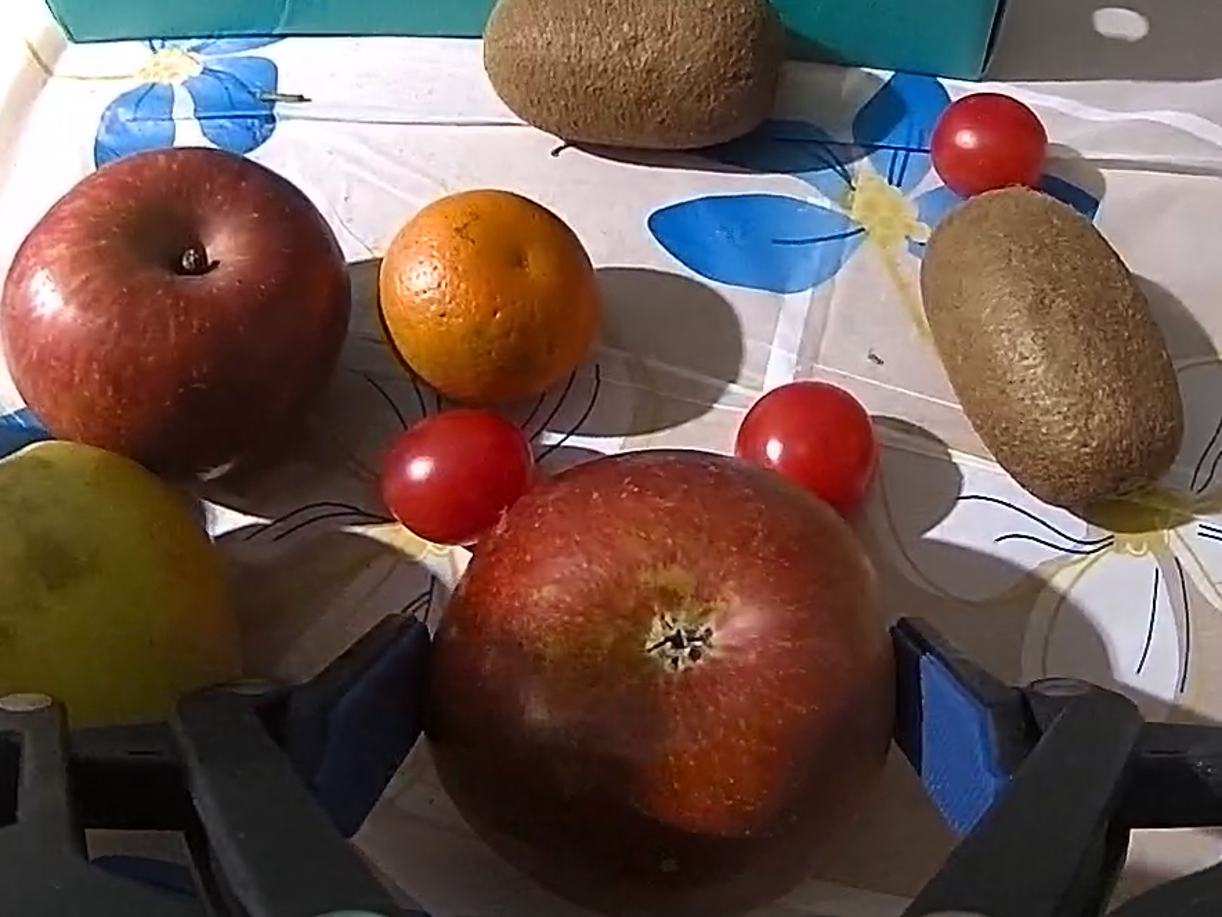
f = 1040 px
- Does the small orange at (488, 293) miss out on being the less distant of it and the red apple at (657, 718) from the lens?
- yes
- If the red apple and the small orange at (488, 293) were slid sideways until both sat on one line of sight from the camera, which would block the view of the other, the red apple or the small orange at (488, 293)?
- the red apple
